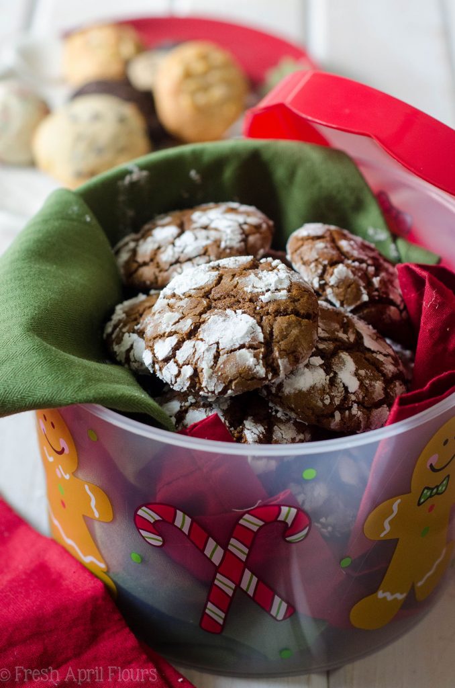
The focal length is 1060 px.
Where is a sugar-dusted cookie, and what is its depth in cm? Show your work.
Location: (231, 326)
Edges: (144, 353), (316, 302)
Size in pixels = sqrt((316 - 144)^2 + (353 - 302)^2) = 179 px
Actual size ≈ 6.1 cm
Depth = focal length * actual size / size in pixels = 1060 * 6.1 / 179 = 36.1 cm
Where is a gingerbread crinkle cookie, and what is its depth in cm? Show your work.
Location: (130, 331)
Edges: (123, 365), (139, 293)
Size in pixels = sqrt((139 - 123)^2 + (365 - 293)^2) = 74 px
Actual size ≈ 2.7 cm
Depth = focal length * actual size / size in pixels = 1060 * 2.7 / 74 = 38.7 cm
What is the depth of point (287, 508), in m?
0.351
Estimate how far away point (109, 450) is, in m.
0.358
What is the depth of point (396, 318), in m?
0.413
